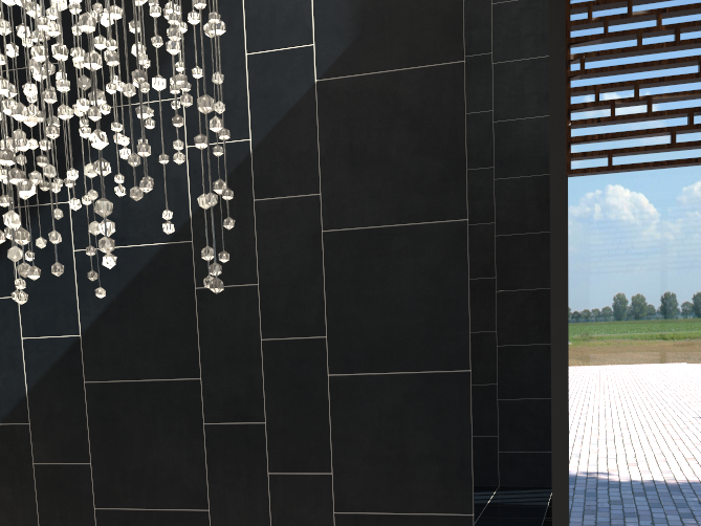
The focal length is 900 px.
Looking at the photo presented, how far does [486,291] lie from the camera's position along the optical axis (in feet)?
11.3

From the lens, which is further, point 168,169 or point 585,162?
point 168,169

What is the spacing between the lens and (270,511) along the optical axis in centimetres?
361

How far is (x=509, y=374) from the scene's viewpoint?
3.40m

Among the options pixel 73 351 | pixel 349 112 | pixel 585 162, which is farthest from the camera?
pixel 73 351

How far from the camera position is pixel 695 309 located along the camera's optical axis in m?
3.25

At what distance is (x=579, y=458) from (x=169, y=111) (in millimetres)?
2119

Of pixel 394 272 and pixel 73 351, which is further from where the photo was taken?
pixel 73 351

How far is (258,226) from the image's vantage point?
3706mm

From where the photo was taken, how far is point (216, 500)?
12.1 ft

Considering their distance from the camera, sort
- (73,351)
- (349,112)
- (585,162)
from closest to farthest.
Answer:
(585,162), (349,112), (73,351)

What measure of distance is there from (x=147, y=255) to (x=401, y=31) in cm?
132

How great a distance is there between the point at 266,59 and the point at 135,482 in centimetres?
180

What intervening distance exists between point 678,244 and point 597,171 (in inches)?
15.2

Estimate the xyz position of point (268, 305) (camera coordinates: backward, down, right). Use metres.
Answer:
(-3.67, 0.17, -0.33)

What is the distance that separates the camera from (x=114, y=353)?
3843mm

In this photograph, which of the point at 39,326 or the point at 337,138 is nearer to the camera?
the point at 337,138

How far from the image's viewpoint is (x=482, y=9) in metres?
3.53

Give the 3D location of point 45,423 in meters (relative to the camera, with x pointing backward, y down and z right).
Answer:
(-3.91, 0.70, -1.35)

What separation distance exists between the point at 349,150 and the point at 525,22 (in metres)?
0.76

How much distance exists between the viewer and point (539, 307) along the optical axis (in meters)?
3.39

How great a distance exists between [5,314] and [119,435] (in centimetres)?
75

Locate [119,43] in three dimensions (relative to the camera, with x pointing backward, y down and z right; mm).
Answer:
(-3912, -861, -933)
